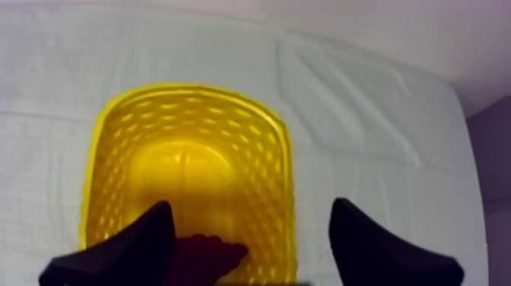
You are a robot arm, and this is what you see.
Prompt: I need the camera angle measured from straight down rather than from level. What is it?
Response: 27°

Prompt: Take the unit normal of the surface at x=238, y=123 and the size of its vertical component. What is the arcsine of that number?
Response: 9°

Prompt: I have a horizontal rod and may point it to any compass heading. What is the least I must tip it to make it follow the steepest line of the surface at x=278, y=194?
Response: 78°

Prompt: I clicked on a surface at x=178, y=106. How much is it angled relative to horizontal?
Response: 87°

